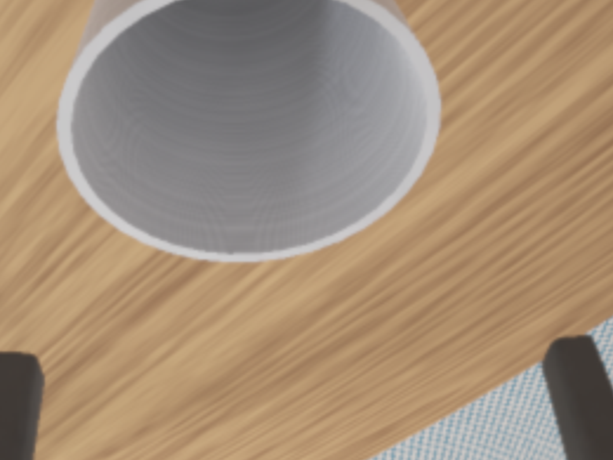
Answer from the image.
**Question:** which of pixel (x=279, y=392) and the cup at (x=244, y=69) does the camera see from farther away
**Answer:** Pixel (x=279, y=392)

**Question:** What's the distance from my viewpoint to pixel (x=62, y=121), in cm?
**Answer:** About 16.8 cm

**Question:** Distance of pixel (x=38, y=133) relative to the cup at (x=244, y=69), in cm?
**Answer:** About 11.3 cm

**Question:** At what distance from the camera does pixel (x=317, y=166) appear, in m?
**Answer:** About 0.217 m

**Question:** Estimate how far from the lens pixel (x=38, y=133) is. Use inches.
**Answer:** About 12.4 in

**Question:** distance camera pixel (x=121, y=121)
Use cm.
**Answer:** About 20.5 cm

